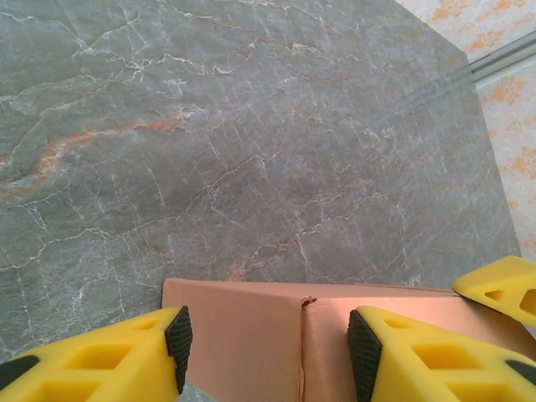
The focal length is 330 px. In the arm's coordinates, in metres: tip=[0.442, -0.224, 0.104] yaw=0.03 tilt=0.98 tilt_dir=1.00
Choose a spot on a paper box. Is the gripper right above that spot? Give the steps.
Paper box: pixel (243, 332)
Where the gripper would land: (149, 316)
Offset right in the picture ≈ 0.006 m
Offset up in the picture ≈ -0.004 m
Picture right, in the arm's axes = (cos(yaw), sin(yaw)) = (cos(0.03), sin(0.03)) = (1.000, 0.030)
Picture up, in the arm's axes = (-sin(yaw), cos(yaw)) = (-0.030, 1.000)
Move = offset right × picture right + offset up × picture up = 0.006 × (1.000, 0.030) + (-0.004) × (-0.030, 1.000) = (0.006, -0.004) m
New position = tip + move = (0.442, -0.224) + (0.006, -0.004) = (0.448, -0.228) m
Distance to move = √(0.006² + (-0.004)²) = 0.007 m
Lined up (within 0.02 m)? 0.007 < 0.02, so yes
